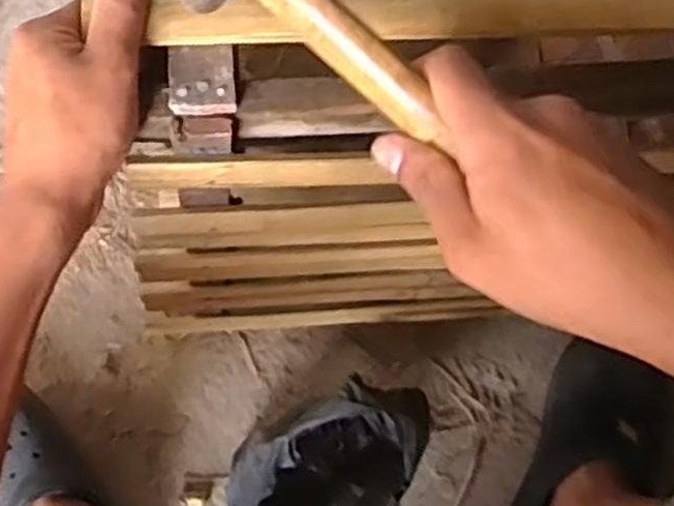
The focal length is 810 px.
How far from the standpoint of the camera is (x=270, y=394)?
36.00 inches

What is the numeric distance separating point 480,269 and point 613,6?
0.176 meters

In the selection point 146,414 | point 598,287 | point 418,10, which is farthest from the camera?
point 146,414

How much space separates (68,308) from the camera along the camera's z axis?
919mm

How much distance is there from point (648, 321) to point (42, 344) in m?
0.745

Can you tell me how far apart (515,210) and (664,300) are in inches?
2.18

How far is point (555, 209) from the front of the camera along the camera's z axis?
0.972 feet

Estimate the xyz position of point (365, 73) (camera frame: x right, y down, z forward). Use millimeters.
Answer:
(11, -71, 324)

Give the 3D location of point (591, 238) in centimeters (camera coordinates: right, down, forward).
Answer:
(8.5, -0.6, 29.4)

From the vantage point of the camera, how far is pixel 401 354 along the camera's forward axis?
3.119 ft

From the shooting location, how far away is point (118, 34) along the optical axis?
349mm

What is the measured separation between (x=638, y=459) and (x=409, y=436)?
21.1 cm

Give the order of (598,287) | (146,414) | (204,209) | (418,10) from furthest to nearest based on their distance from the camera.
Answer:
(146,414) > (204,209) > (418,10) > (598,287)

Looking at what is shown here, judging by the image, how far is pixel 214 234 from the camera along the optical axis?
0.485 m

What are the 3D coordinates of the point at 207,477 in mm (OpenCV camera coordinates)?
(-141, 240, 883)

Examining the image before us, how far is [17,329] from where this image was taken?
33.3 centimetres

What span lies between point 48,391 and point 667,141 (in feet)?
2.149

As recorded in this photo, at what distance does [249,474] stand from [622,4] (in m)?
0.549

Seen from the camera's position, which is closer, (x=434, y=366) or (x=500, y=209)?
(x=500, y=209)

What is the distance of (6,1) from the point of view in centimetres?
96.4

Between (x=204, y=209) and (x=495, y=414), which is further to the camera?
(x=495, y=414)

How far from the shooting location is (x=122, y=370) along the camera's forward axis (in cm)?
89.2

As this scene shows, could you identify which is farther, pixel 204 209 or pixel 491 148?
pixel 204 209
